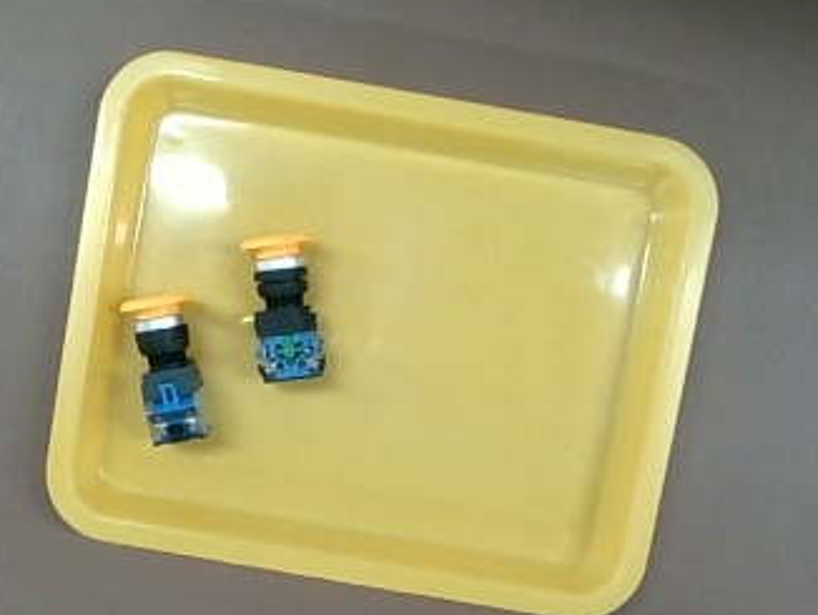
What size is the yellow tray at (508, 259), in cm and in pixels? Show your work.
Actual size ≈ 33.6 cm
Opposite edges: (73, 285), (682, 389)
Size in the image = sqrt((682 - 73)^2 + (389 - 285)^2) = 618 px
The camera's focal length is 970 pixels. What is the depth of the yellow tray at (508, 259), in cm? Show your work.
Distance from the camera = focal length * actual size / size in the image = 970 * 33.6 / 618 = 52.7 cm
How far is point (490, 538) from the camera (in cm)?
56.0
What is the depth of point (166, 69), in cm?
51.4
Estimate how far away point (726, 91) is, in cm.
53.5
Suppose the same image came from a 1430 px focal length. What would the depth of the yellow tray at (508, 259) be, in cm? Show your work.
Distance from the camera = focal length * actual size / size in the image = 1430 * 33.6 / 618 = 77.7 cm
